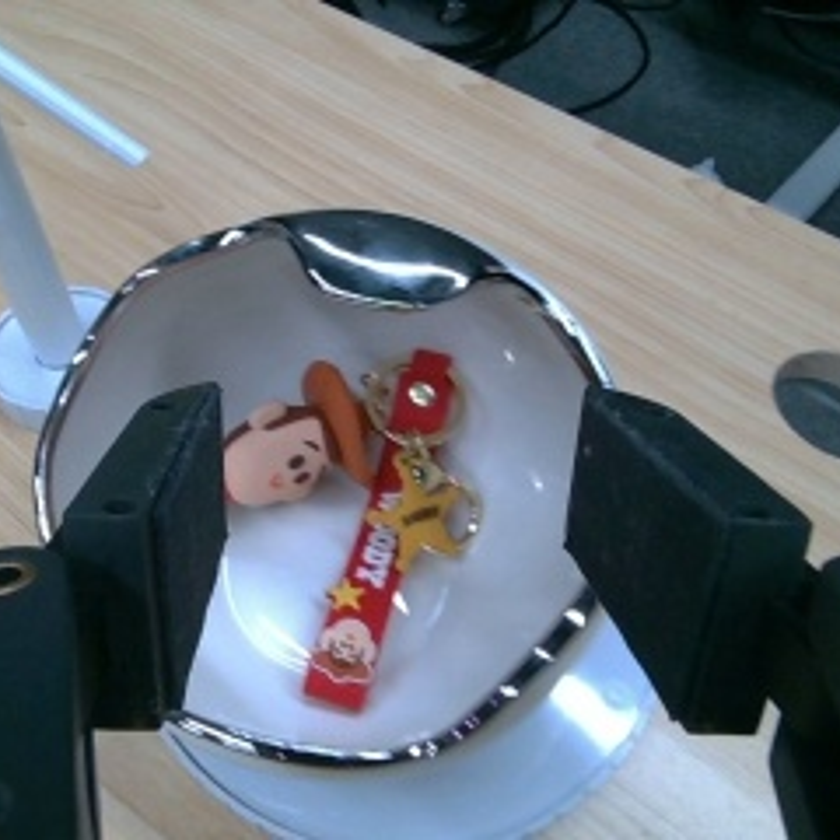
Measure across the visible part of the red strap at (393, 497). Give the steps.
Actual span ≈ 10.2 cm
Opposite edges: (332, 700), (436, 355)
Span in the image = sqrt((436 - 332)^2 + (700 - 355)^2) = 360 px
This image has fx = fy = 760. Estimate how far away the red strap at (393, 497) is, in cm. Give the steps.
Depth = focal length * actual span / span in the image = 760 * 10.2 / 360 = 21.5 cm
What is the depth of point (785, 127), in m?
1.40
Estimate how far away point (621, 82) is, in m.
1.47
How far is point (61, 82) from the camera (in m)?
0.39
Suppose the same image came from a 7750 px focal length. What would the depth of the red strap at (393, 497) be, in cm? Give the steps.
Depth = focal length * actual span / span in the image = 7750 * 10.2 / 360 = 219.6 cm
